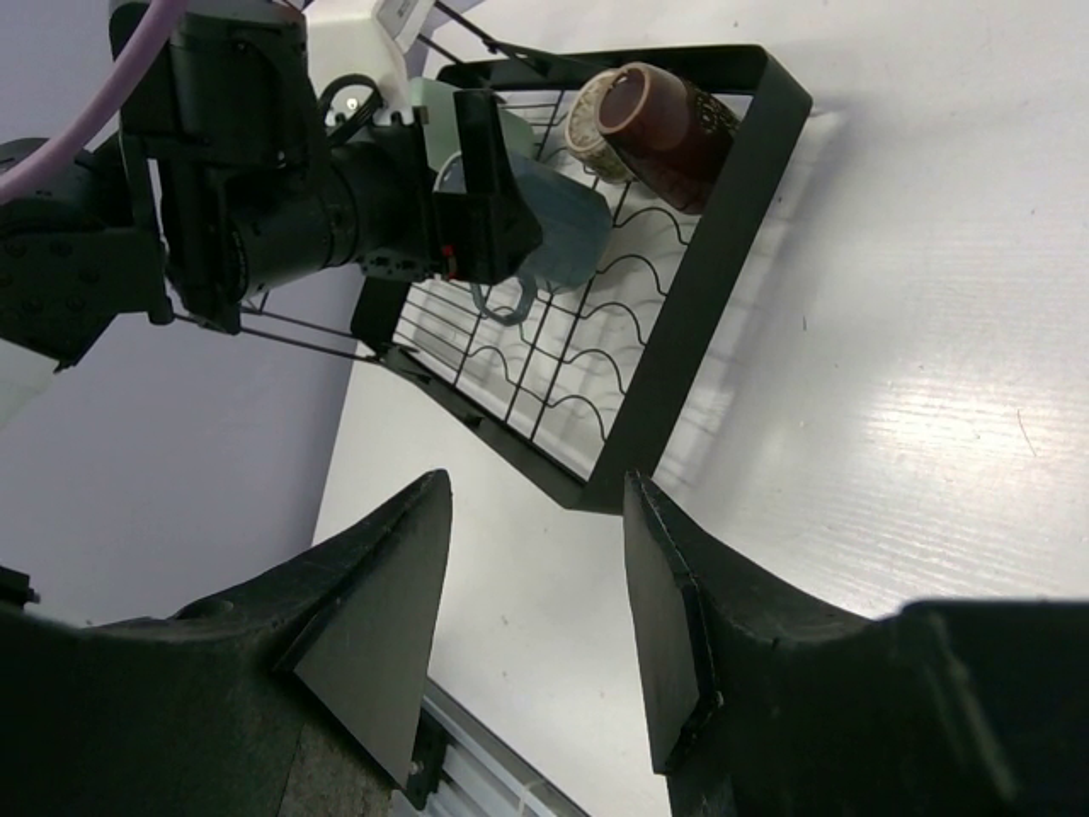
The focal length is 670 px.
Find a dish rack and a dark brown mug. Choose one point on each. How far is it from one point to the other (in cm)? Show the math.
Dish rack: at (572, 392), depth ≈ 50.5 cm
Dark brown mug: at (671, 131), depth ≈ 37.4 cm
Gap in the image plane ≈ 15.3 cm
Depth gap = 50.5 − 37.4 = 13.1 cm
Distance = √(gap in the image plane² + depth gap²) = √(15.3² + 13.1²) = 20.1 cm
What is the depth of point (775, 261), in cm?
41.1
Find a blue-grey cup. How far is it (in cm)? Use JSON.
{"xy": [572, 213], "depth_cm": 46.7}
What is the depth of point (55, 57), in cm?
64.2
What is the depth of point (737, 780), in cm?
6.4
